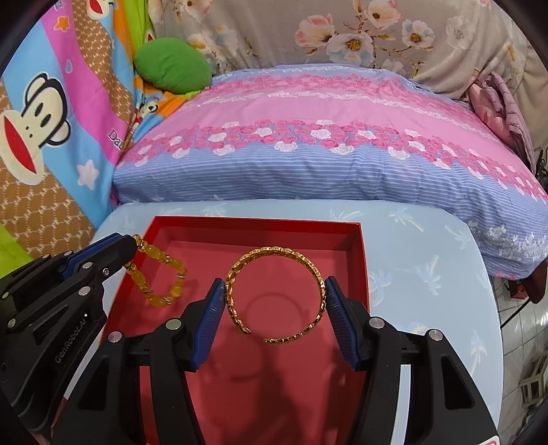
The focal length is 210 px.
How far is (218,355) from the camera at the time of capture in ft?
0.57

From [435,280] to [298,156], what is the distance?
0.837 feet

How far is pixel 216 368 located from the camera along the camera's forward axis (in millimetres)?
165

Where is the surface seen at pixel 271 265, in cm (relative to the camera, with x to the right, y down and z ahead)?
(-0.4, 3.9, 23.2)

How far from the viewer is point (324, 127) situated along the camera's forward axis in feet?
1.19

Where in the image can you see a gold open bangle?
(274, 291)

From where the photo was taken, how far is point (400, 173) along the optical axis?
0.900ft

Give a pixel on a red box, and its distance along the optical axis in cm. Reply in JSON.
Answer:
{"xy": [360, 260], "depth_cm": 18.1}

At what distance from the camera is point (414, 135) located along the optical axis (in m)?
0.34

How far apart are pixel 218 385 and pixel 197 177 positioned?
0.31m

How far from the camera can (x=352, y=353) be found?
2.49 inches

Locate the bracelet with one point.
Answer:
(168, 274)

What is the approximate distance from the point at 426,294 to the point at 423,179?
18.4cm

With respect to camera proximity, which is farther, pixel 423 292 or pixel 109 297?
pixel 109 297

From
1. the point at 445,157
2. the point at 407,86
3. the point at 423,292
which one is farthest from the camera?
the point at 407,86

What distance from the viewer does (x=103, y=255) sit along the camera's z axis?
0.319 feet

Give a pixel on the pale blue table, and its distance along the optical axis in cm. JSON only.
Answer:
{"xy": [428, 274], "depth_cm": 19.7}

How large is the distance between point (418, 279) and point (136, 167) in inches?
20.09

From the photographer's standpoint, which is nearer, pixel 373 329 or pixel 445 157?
pixel 373 329

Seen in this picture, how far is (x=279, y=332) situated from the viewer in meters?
0.18

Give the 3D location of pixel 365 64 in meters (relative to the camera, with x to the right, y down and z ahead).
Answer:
(0.419, -0.766, 0.688)
